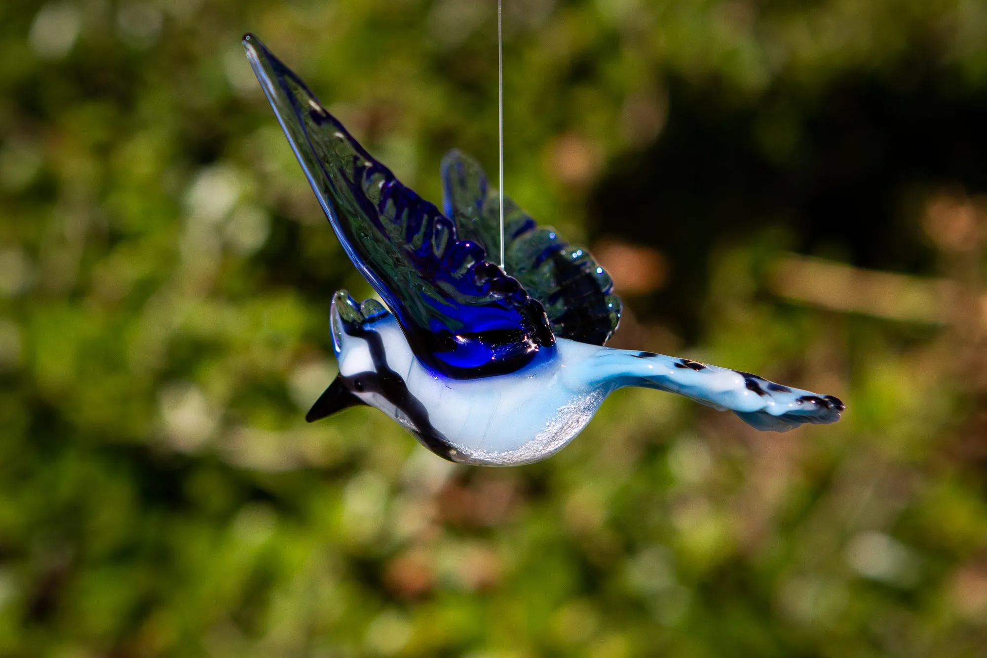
What's the camera depth reading for the glass bird ornament? Answer in millimetres. Around 266 millimeters
Please tell me how long the glass bird ornament is. Answer in millimetres. Around 140 millimeters
